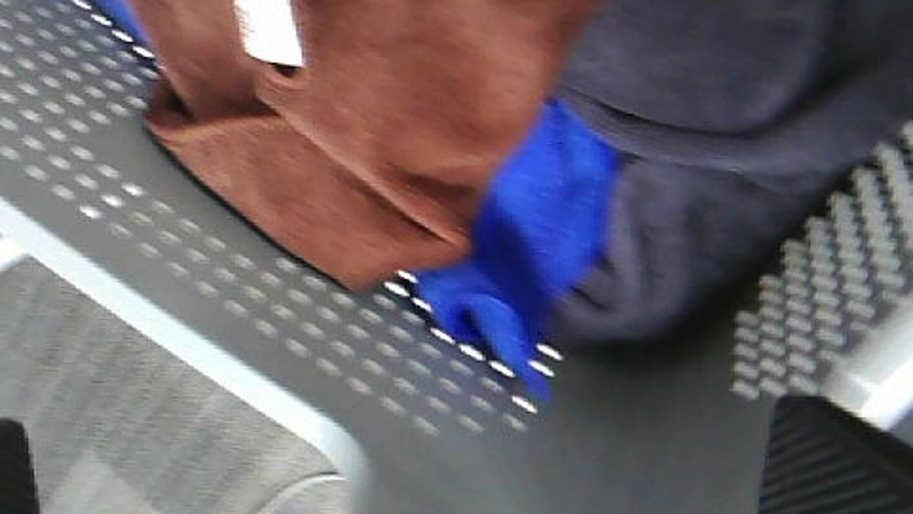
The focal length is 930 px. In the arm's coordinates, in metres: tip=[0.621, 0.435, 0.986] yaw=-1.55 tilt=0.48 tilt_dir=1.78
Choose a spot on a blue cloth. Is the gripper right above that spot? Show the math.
Blue cloth: at (538, 232)
Spot straight below the gripper: (668, 104)
Error right in the picture ≈ -0.033 m
Error up in the picture ≈ -0.048 m
Picture right, in the arm's axes = (cos(yaw), sin(yaw)) = (cos(-1.55), sin(-1.55)) = (0.021, -1.000)
Picture up, in the arm's axes = (-sin(yaw), cos(yaw)) = (1.000, 0.021)
Move = error right × picture right + error up × picture up = -0.033 × (0.021, -1.000) + (-0.048) × (1.000, 0.021) = (-0.049, 0.032) m
New position = tip + move = (0.621, 0.435) + (-0.049, 0.032) = (0.572, 0.467) m
Length of the move = √((-0.049)² + 0.032²) = 0.059 m
Lined up (within 0.02 m)? 0.059 ≥ 0.02, so no
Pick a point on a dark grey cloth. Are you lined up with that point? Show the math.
Dark grey cloth: at (756, 61)
Spot straight below the gripper: (668, 104)
Error right in the picture ≈ 0.021 m
Error up in the picture ≈ 0.016 m
Picture right, in the arm's axes = (cos(yaw), sin(yaw)) = (cos(-1.55), sin(-1.55)) = (0.021, -1.000)
Picture up, in the arm's axes = (-sin(yaw), cos(yaw)) = (1.000, 0.021)
Move = error right × picture right + error up × picture up = 0.021 × (0.021, -1.000) + 0.016 × (1.000, 0.021) = (0.016, -0.021) m
New position = tip + move = (0.621, 0.435) + (0.016, -0.021) = (0.637, 0.414) m
Length of the move = √(0.016² + (-0.021)²) = 0.026 m
Lined up (within 0.02 m)? 0.026 ≥ 0.02, so no
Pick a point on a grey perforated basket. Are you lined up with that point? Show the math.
Grey perforated basket: at (14, 61)
Spot straight below the gripper: (668, 104)
Error right in the picture ≈ -0.208 m
Error up in the picture ≈ -0.009 m (as if seen from straight overhead; perspective puts the point's pixel above the landing spot)
Picture right, in the arm's axes = (cos(yaw), sin(yaw)) = (cos(-1.55), sin(-1.55)) = (0.021, -1.000)
Picture up, in the arm's axes = (-sin(yaw), cos(yaw)) = (1.000, 0.021)
Move = error right × picture right + error up × picture up = -0.208 × (0.021, -1.000) + (-0.009) × (1.000, 0.021) = (-0.013, 0.208) m
New position = tip + move = (0.621, 0.435) + (-0.013, 0.208) = (0.608, 0.643) m
Length of the move = √((-0.013)² + 0.208²) = 0.208 m
Lined up (within 0.02 m)? 0.208 ≥ 0.02, so no
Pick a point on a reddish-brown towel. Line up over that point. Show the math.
Reddish-brown towel: at (355, 8)
Spot straight below the gripper: (668, 104)
Error right in the picture ≈ -0.094 m
Error up in the picture ≈ 0.017 m
Picture right, in the arm's axes = (cos(yaw), sin(yaw)) = (cos(-1.55), sin(-1.55)) = (0.021, -1.000)
Picture up, in the arm's axes = (-sin(yaw), cos(yaw)) = (1.000, 0.021)
Move = error right × picture right + error up × picture up = -0.094 × (0.021, -1.000) + 0.017 × (1.000, 0.021) = (0.015, 0.094) m
New position = tip + move = (0.621, 0.435) + (0.015, 0.094) = (0.636, 0.529) m
Length of the move = √(0.015² + 0.094²) = 0.095 m
Already lined up (within 0.02 m)? 0.095 ≥ 0.02, so no
